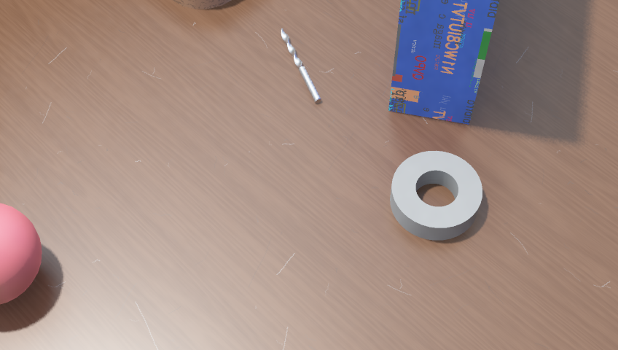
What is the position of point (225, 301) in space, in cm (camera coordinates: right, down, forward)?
(-6.0, 9.1, 65.8)

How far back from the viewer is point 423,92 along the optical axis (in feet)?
2.355

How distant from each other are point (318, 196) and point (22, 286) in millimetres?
226

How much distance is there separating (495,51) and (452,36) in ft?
0.445

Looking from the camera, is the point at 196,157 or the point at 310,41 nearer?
the point at 196,157

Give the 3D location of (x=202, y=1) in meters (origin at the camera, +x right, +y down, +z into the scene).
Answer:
(-0.093, -0.152, 0.800)

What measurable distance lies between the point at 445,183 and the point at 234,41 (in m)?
0.225

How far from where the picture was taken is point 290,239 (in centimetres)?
68.5

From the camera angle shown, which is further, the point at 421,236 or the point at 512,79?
the point at 512,79

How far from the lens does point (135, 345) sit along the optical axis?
64.1cm

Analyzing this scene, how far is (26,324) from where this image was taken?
0.650 m

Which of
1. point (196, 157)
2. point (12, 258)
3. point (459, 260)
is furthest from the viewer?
point (196, 157)

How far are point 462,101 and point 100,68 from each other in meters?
0.303

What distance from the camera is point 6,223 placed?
61.8 centimetres

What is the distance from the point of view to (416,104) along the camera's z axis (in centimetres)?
73.2

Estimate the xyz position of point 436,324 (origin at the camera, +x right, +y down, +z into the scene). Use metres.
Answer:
(0.090, 0.106, 0.648)

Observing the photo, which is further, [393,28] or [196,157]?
[393,28]

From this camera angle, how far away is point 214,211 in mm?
698

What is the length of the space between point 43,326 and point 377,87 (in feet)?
1.061

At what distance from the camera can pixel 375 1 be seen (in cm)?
81.2

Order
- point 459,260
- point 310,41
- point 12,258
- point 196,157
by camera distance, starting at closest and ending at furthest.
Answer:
point 12,258
point 459,260
point 196,157
point 310,41

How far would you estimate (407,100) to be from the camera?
73.1 centimetres

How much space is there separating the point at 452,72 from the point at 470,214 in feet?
0.354
